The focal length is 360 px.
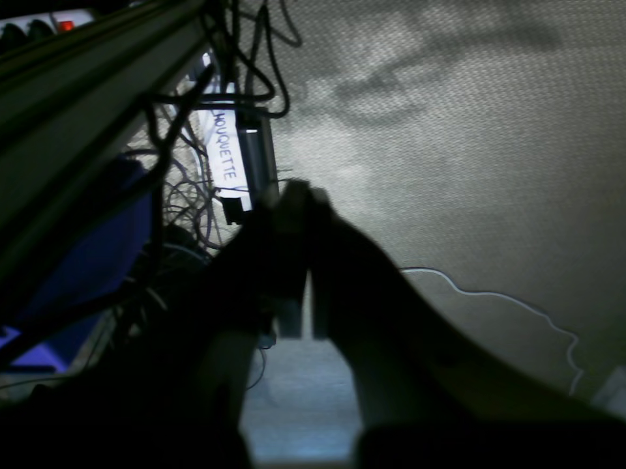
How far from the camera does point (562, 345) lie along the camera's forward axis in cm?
115.5

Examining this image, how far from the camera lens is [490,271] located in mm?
941

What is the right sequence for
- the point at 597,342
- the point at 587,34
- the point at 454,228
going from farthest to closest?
the point at 597,342 > the point at 454,228 > the point at 587,34

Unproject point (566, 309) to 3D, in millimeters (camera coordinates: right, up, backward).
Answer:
(721, -213, -1044)

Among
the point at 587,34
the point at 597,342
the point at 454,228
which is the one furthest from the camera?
the point at 597,342

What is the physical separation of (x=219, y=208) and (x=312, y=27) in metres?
0.388

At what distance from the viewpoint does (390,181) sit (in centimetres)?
76.7

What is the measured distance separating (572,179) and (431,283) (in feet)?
1.273

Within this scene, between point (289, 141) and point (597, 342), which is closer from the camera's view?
point (289, 141)

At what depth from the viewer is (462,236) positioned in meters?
0.866

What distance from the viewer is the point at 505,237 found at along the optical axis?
2.863 feet

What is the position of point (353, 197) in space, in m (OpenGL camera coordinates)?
(0.087, 0.082, -0.788)

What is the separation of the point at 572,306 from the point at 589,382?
0.485 m

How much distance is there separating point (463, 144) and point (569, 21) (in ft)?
0.794

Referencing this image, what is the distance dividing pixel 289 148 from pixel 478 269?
586 millimetres

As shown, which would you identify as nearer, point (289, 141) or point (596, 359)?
point (289, 141)

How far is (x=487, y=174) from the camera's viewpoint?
0.763m

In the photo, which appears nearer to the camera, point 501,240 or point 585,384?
point 501,240

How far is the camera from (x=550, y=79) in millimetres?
649

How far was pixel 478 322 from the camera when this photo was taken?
3.518 ft

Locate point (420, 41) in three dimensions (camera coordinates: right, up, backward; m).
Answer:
(0.177, 0.321, -0.601)

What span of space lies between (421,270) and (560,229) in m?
0.326

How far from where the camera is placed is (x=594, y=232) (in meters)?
0.869
